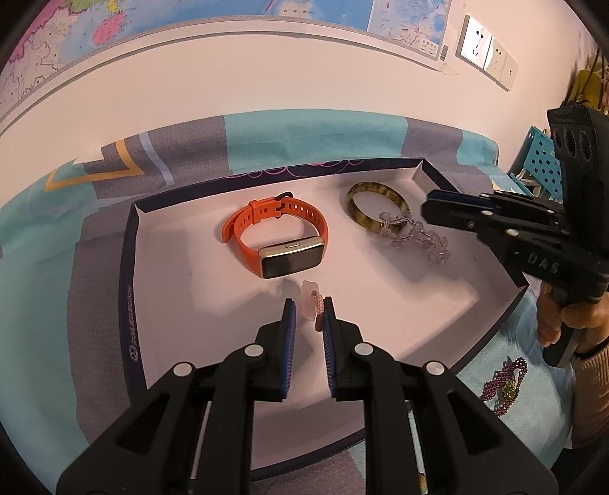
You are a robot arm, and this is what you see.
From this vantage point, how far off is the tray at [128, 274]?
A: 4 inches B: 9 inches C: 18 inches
A: 4 inches

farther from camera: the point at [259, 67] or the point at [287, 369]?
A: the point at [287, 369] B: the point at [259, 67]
B: the point at [259, 67]

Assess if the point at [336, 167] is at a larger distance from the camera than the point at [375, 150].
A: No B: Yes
A: No

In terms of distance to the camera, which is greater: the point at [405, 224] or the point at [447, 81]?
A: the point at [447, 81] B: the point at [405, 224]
A: the point at [447, 81]

